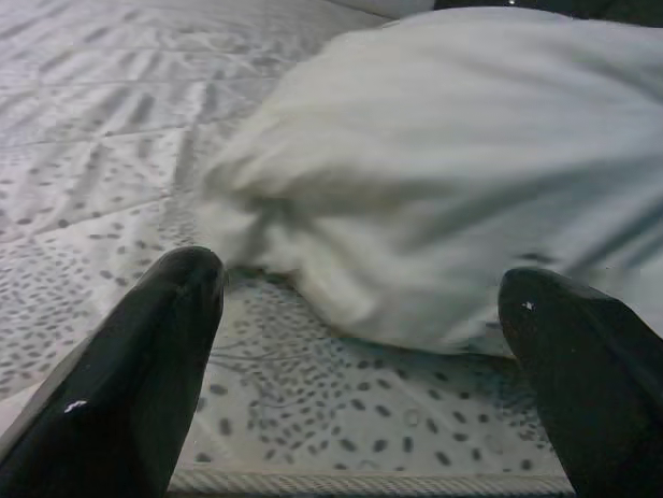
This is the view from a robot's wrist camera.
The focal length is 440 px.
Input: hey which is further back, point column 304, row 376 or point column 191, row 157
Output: Point column 191, row 157
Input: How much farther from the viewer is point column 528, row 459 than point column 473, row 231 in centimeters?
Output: 3.8 cm
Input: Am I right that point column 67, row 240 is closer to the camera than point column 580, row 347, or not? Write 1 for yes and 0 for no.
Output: 0
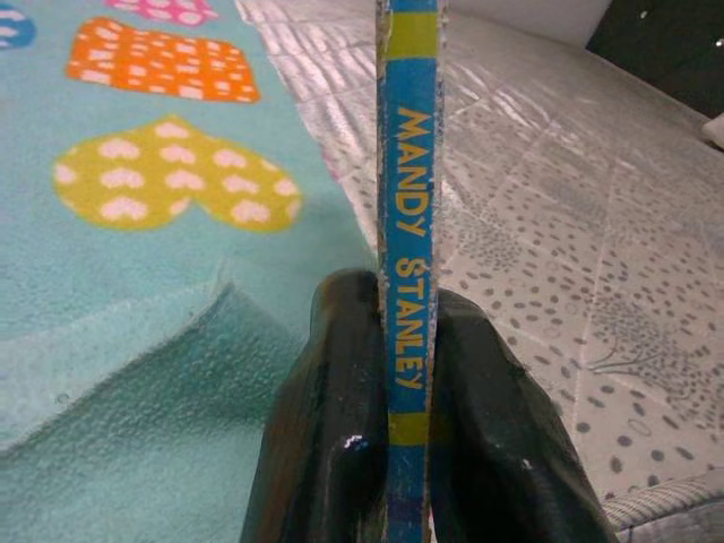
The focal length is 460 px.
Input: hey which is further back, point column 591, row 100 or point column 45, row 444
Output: Point column 591, row 100
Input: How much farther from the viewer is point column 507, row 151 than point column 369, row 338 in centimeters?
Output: 41.8 cm
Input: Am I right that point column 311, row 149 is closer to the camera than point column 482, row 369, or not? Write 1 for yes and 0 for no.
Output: 0
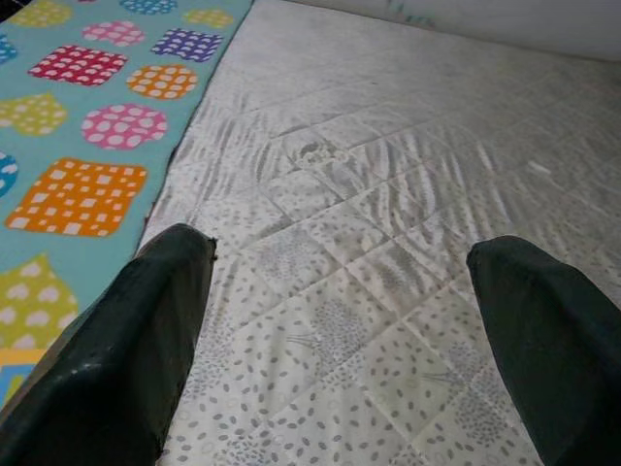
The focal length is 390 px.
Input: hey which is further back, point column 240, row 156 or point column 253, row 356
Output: Point column 240, row 156
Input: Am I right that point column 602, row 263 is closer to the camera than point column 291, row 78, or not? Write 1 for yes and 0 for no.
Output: 1
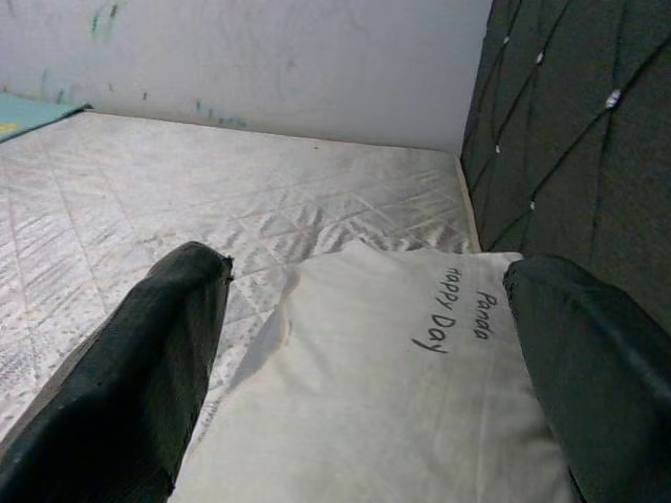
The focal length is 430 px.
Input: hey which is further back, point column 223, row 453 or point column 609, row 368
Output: Point column 223, row 453
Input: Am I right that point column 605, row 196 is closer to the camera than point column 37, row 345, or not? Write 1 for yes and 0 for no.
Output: 1
